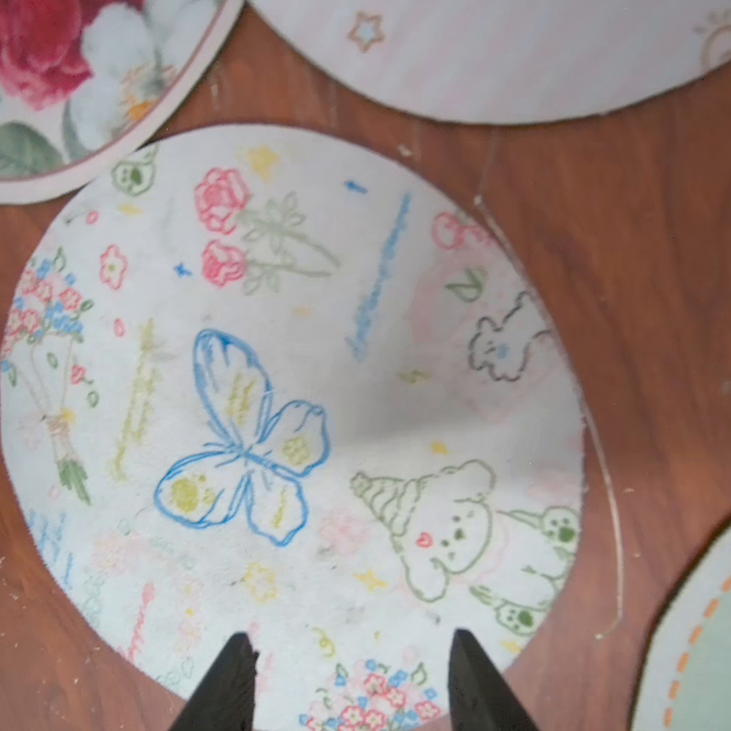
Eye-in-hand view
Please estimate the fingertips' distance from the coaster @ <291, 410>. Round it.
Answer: 6 cm.
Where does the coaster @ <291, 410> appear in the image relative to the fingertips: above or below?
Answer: Above.
